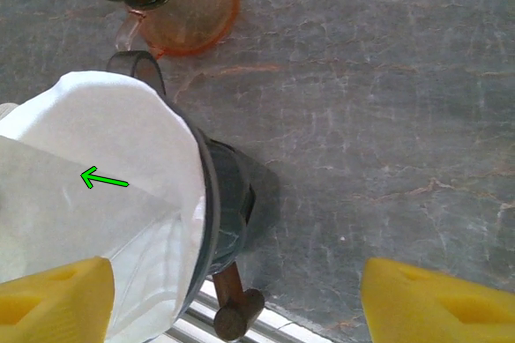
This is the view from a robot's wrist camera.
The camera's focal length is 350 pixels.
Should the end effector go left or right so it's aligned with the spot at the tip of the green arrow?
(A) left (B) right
(A)
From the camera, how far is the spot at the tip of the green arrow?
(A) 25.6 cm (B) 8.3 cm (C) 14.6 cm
(C)
